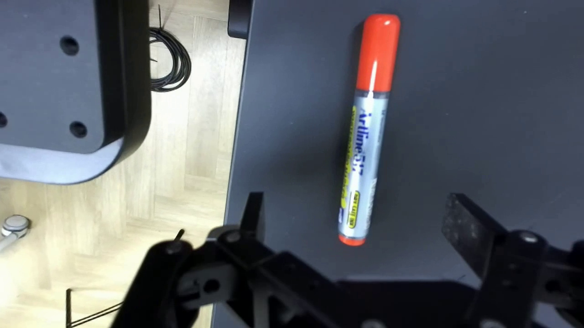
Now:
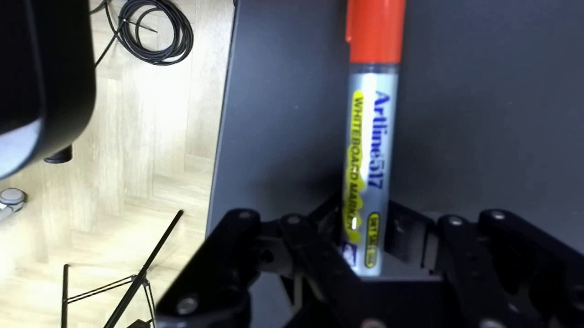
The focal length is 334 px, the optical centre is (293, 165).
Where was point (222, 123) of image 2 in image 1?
[237, 138]
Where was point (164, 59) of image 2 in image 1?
[164, 86]
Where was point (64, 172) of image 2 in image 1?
[68, 197]
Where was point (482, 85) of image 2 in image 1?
[427, 103]
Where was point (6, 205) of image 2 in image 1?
[11, 231]
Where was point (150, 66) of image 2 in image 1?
[153, 93]
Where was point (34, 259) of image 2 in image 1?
[36, 285]
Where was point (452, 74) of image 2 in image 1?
[404, 95]
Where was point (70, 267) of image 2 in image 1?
[73, 292]
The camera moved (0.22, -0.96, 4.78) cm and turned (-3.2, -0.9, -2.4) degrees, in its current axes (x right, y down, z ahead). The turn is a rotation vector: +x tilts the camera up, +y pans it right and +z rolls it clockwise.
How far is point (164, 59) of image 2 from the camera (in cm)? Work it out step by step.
Match in image 1: (164, 86)
Lens distortion: small
Corrected for the turn = (164, 86) rotated by (3.2, 0.9, 2.4) degrees = (172, 61)
Disparity in x = 172 - 164 = 8 px, too small to triangulate
Estimated depth: about 86.2 cm
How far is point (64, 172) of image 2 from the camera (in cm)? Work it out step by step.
Match in image 1: (68, 197)
Lens distortion: small
Corrected for the turn = (68, 197) rotated by (3.2, 0.9, 2.4) degrees = (75, 169)
Disparity in x = 75 - 64 = 11 px
Pixels from centre = 75 - 293 = -218 px
Depth = (focal length * move right - pixels from centre * move ahead) / disparity = (334 * 0.22 - (-218) * 4.78) / 11 = (73.48 - (-1042.04)) / 11 = 1115.52 / 11 = 101.4 cm
